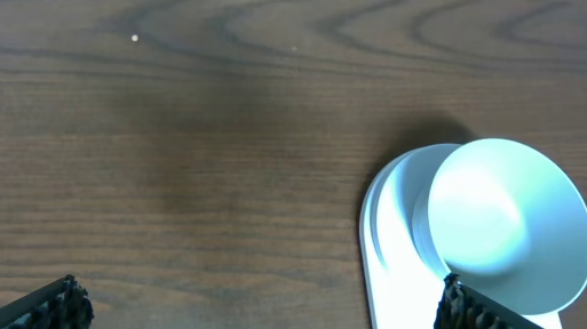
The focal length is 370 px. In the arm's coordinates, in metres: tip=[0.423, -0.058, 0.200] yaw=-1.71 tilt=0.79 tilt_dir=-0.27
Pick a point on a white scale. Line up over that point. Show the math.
White scale: at (394, 322)
Going straight down, the gripper lands at: (229, 302)
Gap right in the picture ≈ 0.122 m
Gap up in the picture ≈ -0.014 m
Picture right, in the arm's axes = (cos(yaw), sin(yaw)) = (cos(-1.71), sin(-1.71)) = (-0.139, -0.990)
Picture up, in the arm's axes = (-sin(yaw), cos(yaw)) = (0.990, -0.139)
Move = gap right · picture right + gap up · picture up = 0.122 · (-0.139, -0.990) + (-0.014) · (0.990, -0.139) = (-0.031, -0.119) m
Goal = tip + move = (0.423, -0.058) + (-0.031, -0.119) = (0.392, -0.177) m
Length of the move = √((-0.031)² + (-0.119)²) = 0.123 m
Lined up to begin with (within 0.02 m)? 0.123 ≥ 0.02, so no
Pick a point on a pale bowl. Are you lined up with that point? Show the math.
Pale bowl: at (510, 225)
Going straight down, the gripper lands at: (229, 302)
Gap right in the picture ≈ 0.217 m
Gap up in the picture ≈ 0.058 m
Picture right, in the arm's axes = (cos(yaw), sin(yaw)) = (cos(-1.71), sin(-1.71)) = (-0.139, -0.990)
Picture up, in the arm's axes = (-sin(yaw), cos(yaw)) = (0.990, -0.139)
Move = gap right · picture right + gap up · picture up = 0.217 · (-0.139, -0.990) + 0.058 · (0.990, -0.139) = (0.027, -0.223) m
Goal = tip + move = (0.423, -0.058) + (0.027, -0.223) = (0.450, -0.281) m
Length of the move = √(0.027² + (-0.223)²) = 0.225 m
Lined up (within 0.02 m)? 0.225 ≥ 0.02, so no
